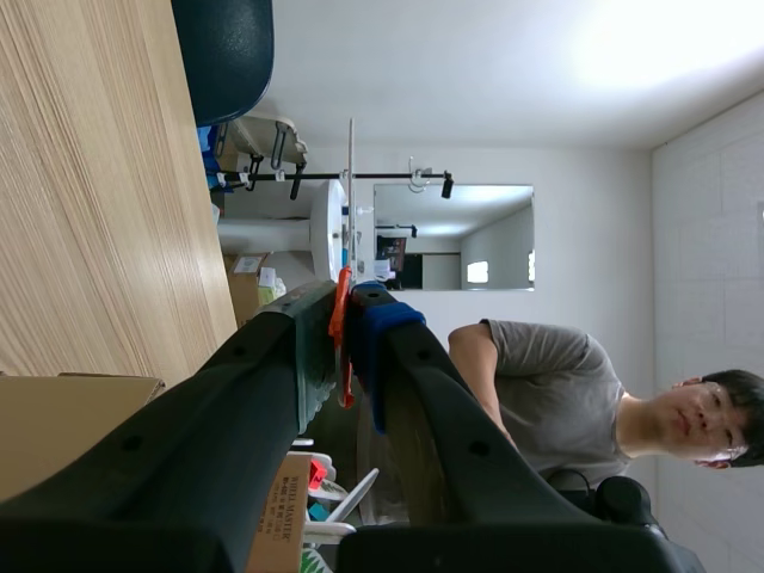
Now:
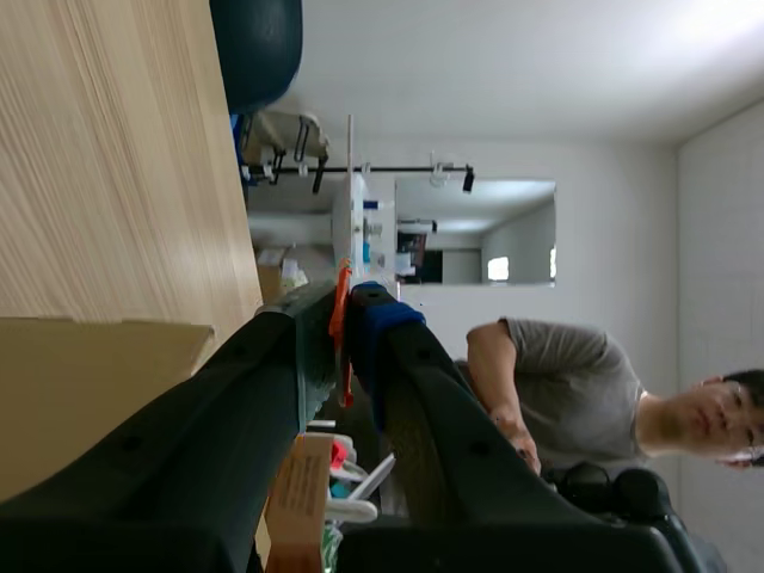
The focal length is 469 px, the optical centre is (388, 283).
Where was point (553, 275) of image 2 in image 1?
[532, 278]
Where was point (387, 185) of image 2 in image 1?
[366, 191]
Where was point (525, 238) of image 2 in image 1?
[504, 242]
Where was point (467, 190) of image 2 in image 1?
[446, 196]
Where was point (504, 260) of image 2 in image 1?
[483, 264]
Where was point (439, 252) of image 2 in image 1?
[419, 256]
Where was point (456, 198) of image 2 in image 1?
[435, 203]
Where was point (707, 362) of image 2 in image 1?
[682, 363]
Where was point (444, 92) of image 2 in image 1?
[422, 98]
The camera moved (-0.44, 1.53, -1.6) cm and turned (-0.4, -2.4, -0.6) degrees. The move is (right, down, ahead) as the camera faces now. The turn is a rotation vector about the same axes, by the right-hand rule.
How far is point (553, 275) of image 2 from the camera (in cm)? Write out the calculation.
In image 1: (532, 278)
Lens distortion: small
Without the rotation = (532, 278) rotated by (0.4, 2.4, 0.6) degrees = (554, 276)
Parallax in x = 554 − 553 = 1 px, too small to triangulate
Depth by eye ≈ 253.3 cm
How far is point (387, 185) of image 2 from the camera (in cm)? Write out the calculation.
In image 1: (366, 191)
Lens distortion: small
Without the rotation = (366, 191) rotated by (0.4, 2.4, 0.6) degrees = (387, 188)
Parallax in y = 188 − 185 = 3 px, too small to triangulate
Depth by eye ≈ 256.5 cm
